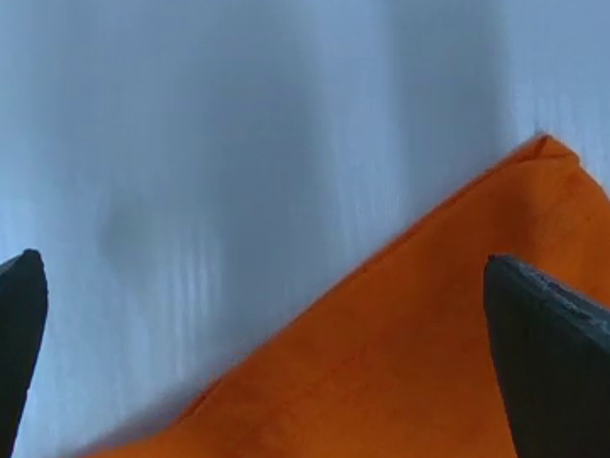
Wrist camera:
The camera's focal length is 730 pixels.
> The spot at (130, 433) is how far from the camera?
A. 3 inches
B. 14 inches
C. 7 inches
C
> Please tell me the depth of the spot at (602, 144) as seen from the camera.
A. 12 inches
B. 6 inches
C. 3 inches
B
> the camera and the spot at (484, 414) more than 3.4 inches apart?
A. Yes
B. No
A
